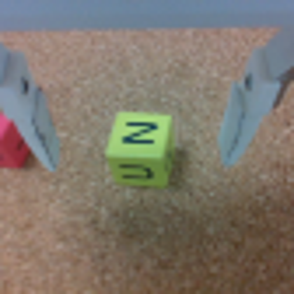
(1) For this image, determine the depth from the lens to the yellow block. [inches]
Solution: about 8.2 in
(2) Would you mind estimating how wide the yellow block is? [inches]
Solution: about 1.5 in
